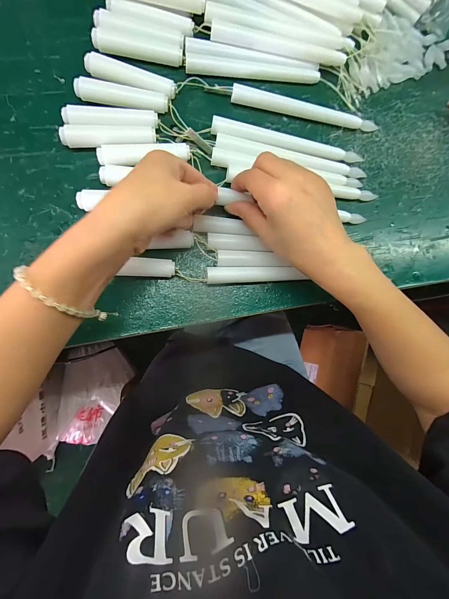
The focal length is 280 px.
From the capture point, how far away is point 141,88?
0.28m

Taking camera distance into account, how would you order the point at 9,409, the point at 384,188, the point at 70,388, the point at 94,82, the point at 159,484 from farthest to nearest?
1. the point at 70,388
2. the point at 384,188
3. the point at 94,82
4. the point at 159,484
5. the point at 9,409

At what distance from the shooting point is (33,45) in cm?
28.0

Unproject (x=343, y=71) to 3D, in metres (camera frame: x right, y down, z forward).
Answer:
(0.136, -0.261, 0.320)

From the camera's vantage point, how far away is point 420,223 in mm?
326

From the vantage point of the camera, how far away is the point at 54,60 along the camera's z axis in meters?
0.28

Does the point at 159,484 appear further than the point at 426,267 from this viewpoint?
No

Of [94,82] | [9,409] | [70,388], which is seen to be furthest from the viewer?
[70,388]

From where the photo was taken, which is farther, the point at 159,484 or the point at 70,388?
the point at 70,388

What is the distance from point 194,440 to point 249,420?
3.86 inches

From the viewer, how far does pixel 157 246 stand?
0.27 metres

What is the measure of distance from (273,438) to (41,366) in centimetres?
24.0

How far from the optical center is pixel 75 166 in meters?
0.28

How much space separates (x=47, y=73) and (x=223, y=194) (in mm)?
216

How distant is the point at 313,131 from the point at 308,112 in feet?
0.06

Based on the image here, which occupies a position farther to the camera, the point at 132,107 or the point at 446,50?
the point at 446,50

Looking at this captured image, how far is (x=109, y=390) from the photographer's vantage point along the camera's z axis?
876 millimetres

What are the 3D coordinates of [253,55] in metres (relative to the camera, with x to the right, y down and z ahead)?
(0.031, -0.256, 0.294)

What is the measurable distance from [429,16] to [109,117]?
391mm

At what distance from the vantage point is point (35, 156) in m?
0.27

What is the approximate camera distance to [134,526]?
7.45 inches

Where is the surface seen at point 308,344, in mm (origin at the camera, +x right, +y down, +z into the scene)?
(308, 166, 1029)

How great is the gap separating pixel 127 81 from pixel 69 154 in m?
0.09
